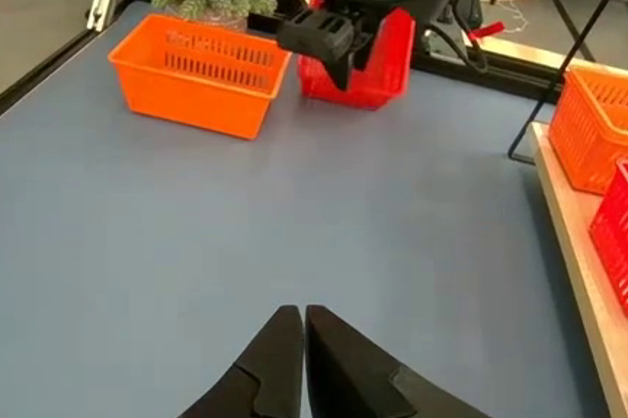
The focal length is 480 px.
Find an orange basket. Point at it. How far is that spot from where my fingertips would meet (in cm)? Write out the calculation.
Where the fingertips would meet: at (313, 331), depth ≈ 10.9 cm
Orange basket: at (220, 89), depth ≈ 40.4 cm
Forward = object depth - fingertip depth = 40.4 - 10.9 = 29.5 cm
Right of the fingertips ≈ -5.1 cm
Down from the fingertips ≈ -15.7 cm
Distance = sqrt(forward^2 + right^2 + down^2) = sqrt(29.5^2 + (-5.1)^2 + (-15.7)^2) = 33.8 cm
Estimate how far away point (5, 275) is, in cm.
31.1
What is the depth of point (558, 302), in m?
0.37
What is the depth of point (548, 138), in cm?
44.2
